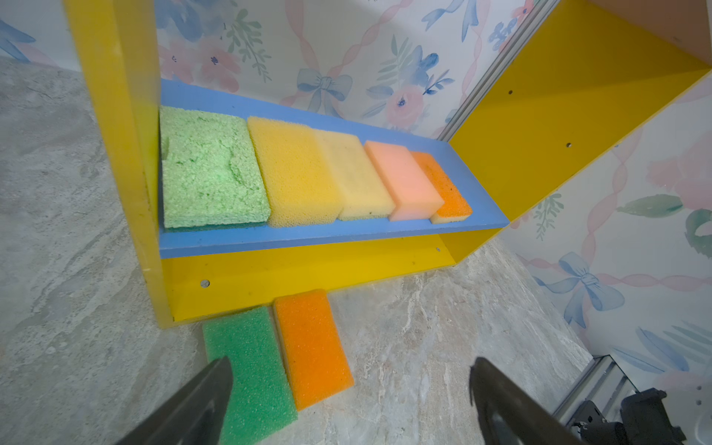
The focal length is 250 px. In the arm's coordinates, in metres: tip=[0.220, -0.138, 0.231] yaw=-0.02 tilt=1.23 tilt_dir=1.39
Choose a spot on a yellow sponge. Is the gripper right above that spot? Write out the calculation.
Yellow sponge: pixel (364, 193)
Spot straight below the gripper: (257, 431)
Offset right in the image ≈ 0.044 m
Offset up in the image ≈ 0.176 m
Image right, in the arm's axes = (cos(yaw), sin(yaw)) = (cos(-0.02), sin(-0.02)) = (1.000, -0.020)
Image up, in the arm's axes = (-sin(yaw), cos(yaw)) = (0.020, 1.000)
Move = offset right · image right + offset up · image up = 0.044 · (1.000, -0.020) + 0.176 · (0.020, 1.000) = (0.048, 0.175) m
New position = tip + move = (0.220, -0.138) + (0.048, 0.175) = (0.268, 0.037) m
Length of the move = √(0.048² + 0.175²) = 0.181 m
Lined up (within 0.02 m)? 0.181 ≥ 0.02, so no
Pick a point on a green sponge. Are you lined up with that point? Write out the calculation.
Green sponge: pixel (213, 186)
Spot straight below the gripper: (257, 431)
Offset right in the image ≈ -0.086 m
Offset up in the image ≈ 0.125 m
Image right, in the arm's axes = (cos(yaw), sin(yaw)) = (cos(-0.02), sin(-0.02)) = (1.000, -0.020)
Image up, in the arm's axes = (-sin(yaw), cos(yaw)) = (0.020, 1.000)
Move = offset right · image right + offset up · image up = -0.086 · (1.000, -0.020) + 0.125 · (0.020, 1.000) = (-0.083, 0.127) m
New position = tip + move = (0.220, -0.138) + (-0.083, 0.127) = (0.137, -0.011) m
Length of the move = √((-0.083)² + 0.127²) = 0.152 m
Lined up (within 0.02 m)? 0.152 ≥ 0.02, so no
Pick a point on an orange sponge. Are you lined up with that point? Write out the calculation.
Orange sponge: pixel (456, 210)
Spot straight below the gripper: (257, 431)
Offset right in the image ≈ 0.184 m
Offset up in the image ≈ 0.211 m
Image right, in the arm's axes = (cos(yaw), sin(yaw)) = (cos(-0.02), sin(-0.02)) = (1.000, -0.020)
Image up, in the arm's axes = (-sin(yaw), cos(yaw)) = (0.020, 1.000)
Move = offset right · image right + offset up · image up = 0.184 · (1.000, -0.020) + 0.211 · (0.020, 1.000) = (0.188, 0.207) m
New position = tip + move = (0.220, -0.138) + (0.188, 0.207) = (0.408, 0.069) m
Length of the move = √(0.188² + 0.207²) = 0.280 m
Lined up (within 0.02 m)? 0.280 ≥ 0.02, so no
